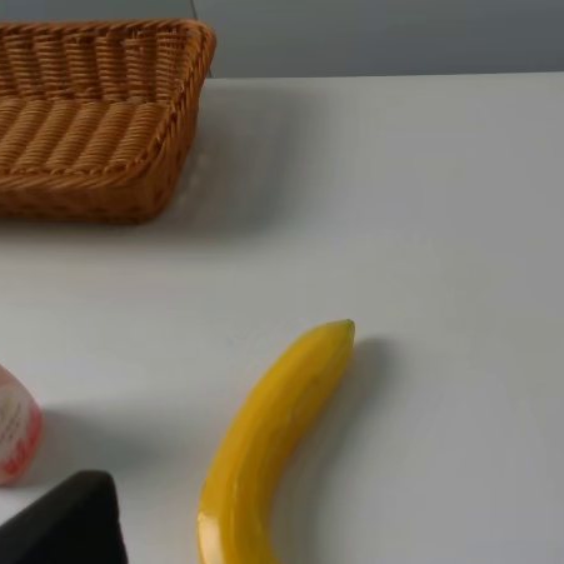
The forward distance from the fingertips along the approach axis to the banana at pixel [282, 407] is 25 cm.
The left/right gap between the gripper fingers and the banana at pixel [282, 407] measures 6 cm to the left.
